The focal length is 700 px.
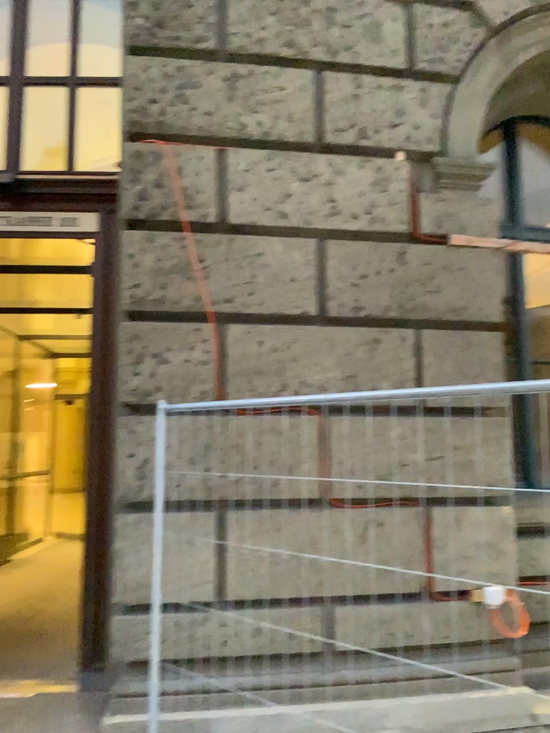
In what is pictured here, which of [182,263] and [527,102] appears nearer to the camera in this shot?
[182,263]

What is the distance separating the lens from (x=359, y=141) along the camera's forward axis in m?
4.09

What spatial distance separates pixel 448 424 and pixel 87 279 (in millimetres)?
2424

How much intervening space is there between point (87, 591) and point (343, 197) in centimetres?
269

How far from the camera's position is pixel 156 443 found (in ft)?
10.8

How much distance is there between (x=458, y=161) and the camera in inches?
164

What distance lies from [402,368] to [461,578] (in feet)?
3.94

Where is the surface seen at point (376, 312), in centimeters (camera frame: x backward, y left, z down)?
(-399, -58, -31)

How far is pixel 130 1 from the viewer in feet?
13.0

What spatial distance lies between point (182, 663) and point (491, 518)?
6.01ft

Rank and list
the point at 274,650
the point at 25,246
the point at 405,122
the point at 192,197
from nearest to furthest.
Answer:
the point at 274,650
the point at 192,197
the point at 405,122
the point at 25,246

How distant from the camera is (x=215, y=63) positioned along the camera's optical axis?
4.00m

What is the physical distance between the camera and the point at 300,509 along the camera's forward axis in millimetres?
3619

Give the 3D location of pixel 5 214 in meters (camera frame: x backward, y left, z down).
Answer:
(-4.48, 1.74, -0.98)

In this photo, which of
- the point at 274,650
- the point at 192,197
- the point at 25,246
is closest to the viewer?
the point at 274,650

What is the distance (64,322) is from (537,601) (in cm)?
343

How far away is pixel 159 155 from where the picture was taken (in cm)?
388

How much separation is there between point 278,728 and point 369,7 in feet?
13.2

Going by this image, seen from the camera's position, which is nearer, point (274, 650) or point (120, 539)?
point (274, 650)

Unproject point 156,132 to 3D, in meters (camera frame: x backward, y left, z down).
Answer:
(-3.89, 0.66, -1.31)

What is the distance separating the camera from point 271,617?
141 inches

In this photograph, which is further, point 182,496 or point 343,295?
point 343,295

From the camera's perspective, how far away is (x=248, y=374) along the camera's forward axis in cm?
380
